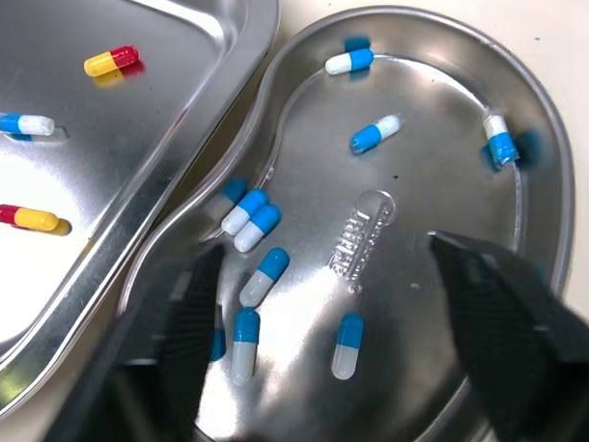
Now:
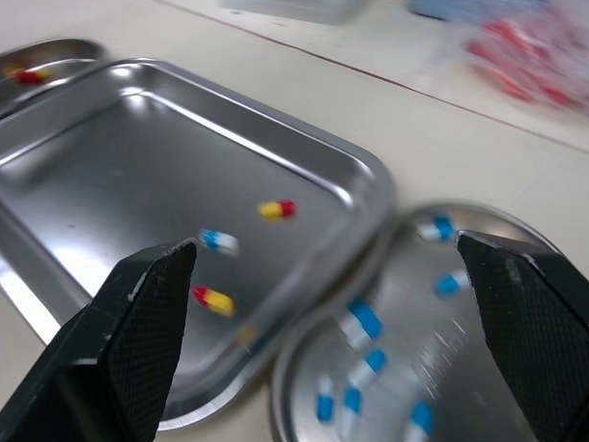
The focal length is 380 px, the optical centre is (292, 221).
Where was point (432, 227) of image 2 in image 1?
[342, 56]
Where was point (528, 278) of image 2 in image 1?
on the gripper
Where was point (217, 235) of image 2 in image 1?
[24, 120]
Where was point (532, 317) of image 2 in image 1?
on the gripper
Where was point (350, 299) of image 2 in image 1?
[229, 180]
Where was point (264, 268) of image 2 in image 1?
[102, 156]
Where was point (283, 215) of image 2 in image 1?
[122, 71]
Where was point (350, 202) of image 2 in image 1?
[218, 32]
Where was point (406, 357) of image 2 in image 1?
[315, 249]
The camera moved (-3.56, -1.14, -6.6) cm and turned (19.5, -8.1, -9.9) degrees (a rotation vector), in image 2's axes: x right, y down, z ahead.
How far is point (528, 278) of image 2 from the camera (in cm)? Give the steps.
Same point in image 1: it moves with the camera, so can't triangulate
Depth ≈ 7.2 cm
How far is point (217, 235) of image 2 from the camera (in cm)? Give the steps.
Same point in image 1: (24, 120)
Lens distortion: small
Corrected for the turn = (24, 120) rotated by (-19.5, 8.1, 9.9) degrees = (115, 219)
Shift in x = 115 − 217 = -102 px
Pixels from centre = 115 − 292 = -177 px
Depth = (focal length × move right − pixels from centre × move ahead) ÷ shift = (380 × (-3.56) − (-177) × (-6.6)) ÷ (-102) = (-1352.8 − 1168.2) ÷ (-102) = -2521 ÷ (-102) = 24.7 cm
